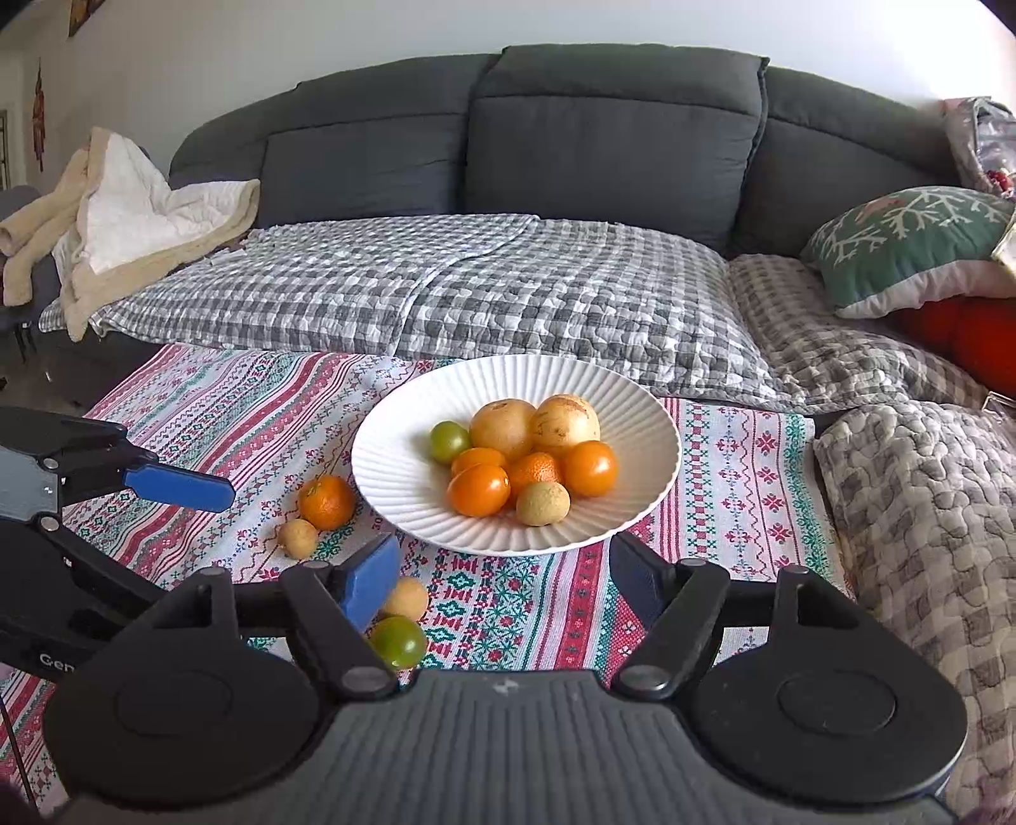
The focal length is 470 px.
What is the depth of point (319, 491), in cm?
28.2
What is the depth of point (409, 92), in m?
0.879
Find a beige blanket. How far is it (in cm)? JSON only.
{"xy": [125, 230], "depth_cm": 84.3}
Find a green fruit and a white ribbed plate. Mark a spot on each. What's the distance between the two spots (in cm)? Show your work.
Green fruit: at (449, 439), depth ~ 31.2 cm
White ribbed plate: at (397, 476), depth ~ 29.4 cm
Gap in the image plane ~ 4.0 cm
Depth gap = 31.2 - 29.4 = 1.8 cm
Total distance = sqrt(gap in the image plane**2 + depth gap**2) = sqrt(4.0**2 + 1.8**2) = 4.4 cm
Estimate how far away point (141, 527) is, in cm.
27.8
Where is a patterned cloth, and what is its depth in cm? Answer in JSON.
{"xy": [266, 422], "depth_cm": 39.0}
